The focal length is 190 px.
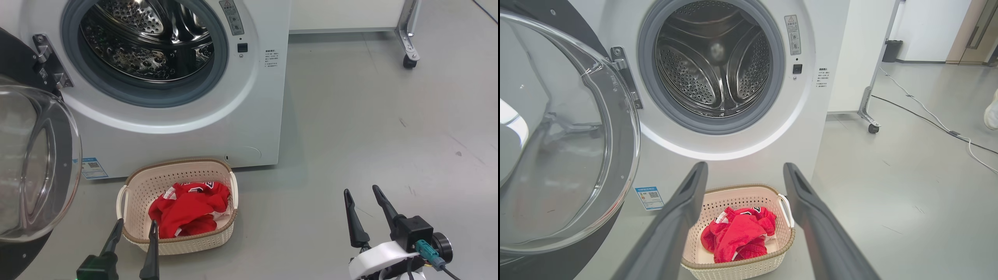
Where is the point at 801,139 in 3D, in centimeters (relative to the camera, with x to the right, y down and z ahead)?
(15.0, 0.5, 54.5)

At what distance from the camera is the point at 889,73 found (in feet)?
7.314

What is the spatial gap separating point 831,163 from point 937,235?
42.0cm

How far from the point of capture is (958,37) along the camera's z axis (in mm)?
2518

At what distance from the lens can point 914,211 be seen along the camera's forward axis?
0.650 metres

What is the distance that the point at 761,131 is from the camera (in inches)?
21.09

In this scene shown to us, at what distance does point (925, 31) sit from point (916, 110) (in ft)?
6.739

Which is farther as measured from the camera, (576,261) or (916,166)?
(916,166)

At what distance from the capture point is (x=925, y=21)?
2391 mm

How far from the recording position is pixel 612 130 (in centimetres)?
32.7

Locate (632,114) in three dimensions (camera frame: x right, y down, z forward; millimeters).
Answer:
(-197, -40, 316)

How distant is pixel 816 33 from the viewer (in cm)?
39.5

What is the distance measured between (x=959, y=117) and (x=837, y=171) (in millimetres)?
1235

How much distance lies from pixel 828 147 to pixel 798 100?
59.1 centimetres

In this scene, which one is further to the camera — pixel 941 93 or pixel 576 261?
pixel 941 93

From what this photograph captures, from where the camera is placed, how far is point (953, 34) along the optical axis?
2479 millimetres

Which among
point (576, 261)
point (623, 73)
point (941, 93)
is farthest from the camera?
point (941, 93)

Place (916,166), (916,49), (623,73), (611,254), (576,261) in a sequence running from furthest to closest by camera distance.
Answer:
(916,49) > (916,166) > (611,254) > (623,73) > (576,261)

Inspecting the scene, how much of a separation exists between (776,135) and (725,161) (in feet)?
0.531

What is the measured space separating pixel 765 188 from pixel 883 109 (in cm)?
129.7

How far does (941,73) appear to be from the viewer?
2.288 m

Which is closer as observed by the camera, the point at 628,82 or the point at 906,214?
the point at 628,82

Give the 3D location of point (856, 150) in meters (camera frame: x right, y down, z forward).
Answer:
(0.546, 0.059, 0.967)
